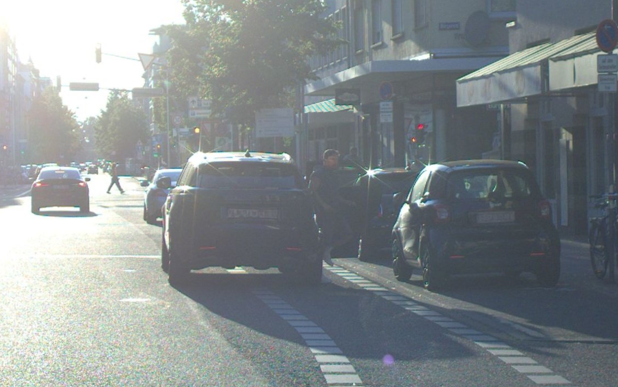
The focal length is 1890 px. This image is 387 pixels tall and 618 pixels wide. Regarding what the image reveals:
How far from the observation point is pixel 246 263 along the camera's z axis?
2338 centimetres

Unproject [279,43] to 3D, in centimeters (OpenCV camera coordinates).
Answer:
(-79, -391, 4980)

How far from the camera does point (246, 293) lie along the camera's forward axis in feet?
73.3

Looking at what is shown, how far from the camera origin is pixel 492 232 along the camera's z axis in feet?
75.2

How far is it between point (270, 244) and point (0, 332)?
6.41m

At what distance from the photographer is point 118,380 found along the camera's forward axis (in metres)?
13.5

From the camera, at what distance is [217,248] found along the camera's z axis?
74.5 ft

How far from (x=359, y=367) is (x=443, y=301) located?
24.8ft

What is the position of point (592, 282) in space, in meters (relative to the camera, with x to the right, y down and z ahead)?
(3.51, 1.10, 23.65)

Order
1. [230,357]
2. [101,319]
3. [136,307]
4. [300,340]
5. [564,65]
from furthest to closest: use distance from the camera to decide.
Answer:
1. [564,65]
2. [136,307]
3. [101,319]
4. [300,340]
5. [230,357]

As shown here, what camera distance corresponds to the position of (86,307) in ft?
65.6

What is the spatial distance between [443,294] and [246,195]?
2.64 metres

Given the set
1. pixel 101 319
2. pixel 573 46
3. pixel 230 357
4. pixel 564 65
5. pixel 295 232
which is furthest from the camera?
pixel 564 65

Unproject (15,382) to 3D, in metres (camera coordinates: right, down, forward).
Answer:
(-2.05, 1.31, 13.21)

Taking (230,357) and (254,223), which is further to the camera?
(254,223)

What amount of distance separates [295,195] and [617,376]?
9.21m

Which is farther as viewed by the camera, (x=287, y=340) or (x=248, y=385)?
(x=287, y=340)

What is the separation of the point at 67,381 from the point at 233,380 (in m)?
1.19

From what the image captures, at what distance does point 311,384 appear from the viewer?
526 inches

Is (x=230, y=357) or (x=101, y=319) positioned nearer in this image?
(x=230, y=357)

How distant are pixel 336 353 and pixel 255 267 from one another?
26.9 ft

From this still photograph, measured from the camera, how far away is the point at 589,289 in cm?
2265

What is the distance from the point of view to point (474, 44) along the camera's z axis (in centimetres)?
4898
